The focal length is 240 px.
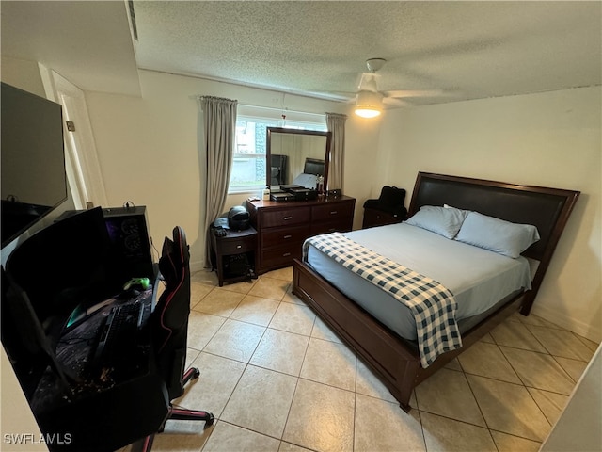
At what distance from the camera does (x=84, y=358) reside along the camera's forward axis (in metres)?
1.04

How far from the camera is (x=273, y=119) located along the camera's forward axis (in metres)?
3.07

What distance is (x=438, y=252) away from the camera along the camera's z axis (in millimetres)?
2211

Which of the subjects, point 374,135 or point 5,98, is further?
point 374,135

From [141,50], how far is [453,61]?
228 cm

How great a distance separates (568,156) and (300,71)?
2.57 metres

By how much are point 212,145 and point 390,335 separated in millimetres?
2499

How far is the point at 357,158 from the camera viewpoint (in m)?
3.83

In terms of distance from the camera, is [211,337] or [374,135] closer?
[211,337]

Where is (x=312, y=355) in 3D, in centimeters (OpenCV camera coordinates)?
(9, 103, 190)

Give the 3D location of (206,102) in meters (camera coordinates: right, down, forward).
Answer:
(-1.00, -1.31, 2.53)

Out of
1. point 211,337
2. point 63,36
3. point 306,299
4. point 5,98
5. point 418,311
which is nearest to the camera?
point 5,98

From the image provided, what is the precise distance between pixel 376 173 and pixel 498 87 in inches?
75.9

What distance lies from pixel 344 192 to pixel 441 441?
3.09 m

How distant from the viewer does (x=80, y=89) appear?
2.02 meters

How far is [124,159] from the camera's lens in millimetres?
2383

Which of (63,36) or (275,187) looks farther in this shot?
(275,187)

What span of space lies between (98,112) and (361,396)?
3.20 metres

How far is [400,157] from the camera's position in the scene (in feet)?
12.0

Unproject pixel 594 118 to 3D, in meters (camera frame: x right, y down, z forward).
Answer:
(2.51, -0.92, 2.04)

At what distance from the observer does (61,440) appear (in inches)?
36.3

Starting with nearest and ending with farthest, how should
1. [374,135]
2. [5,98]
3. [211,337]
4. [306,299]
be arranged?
[5,98] < [211,337] < [306,299] < [374,135]

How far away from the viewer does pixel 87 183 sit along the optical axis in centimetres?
207
